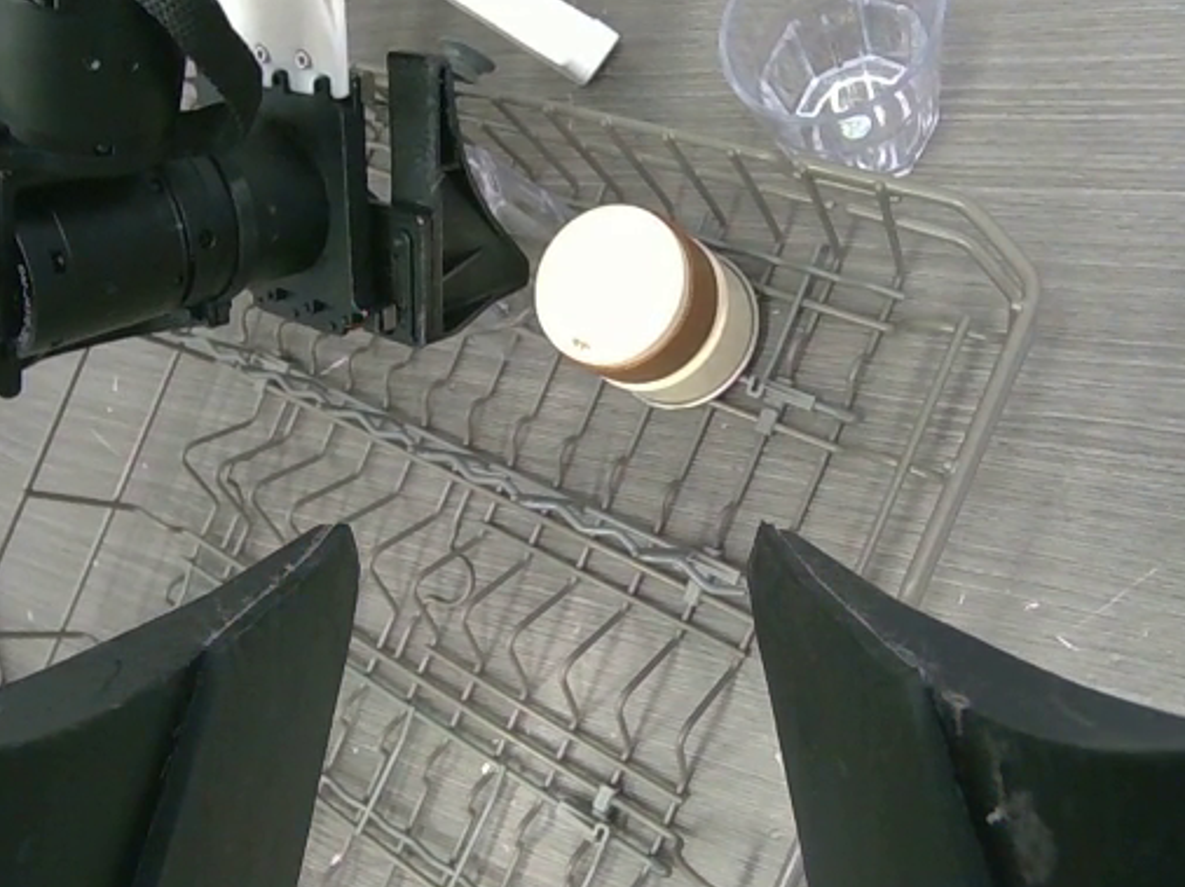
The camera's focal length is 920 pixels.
The true width of the tan-brown opaque cup @ 656,314 is 63 mm.
Between the dish rack @ 553,806 and the tan-brown opaque cup @ 656,314, the one lying at greater depth is the dish rack.
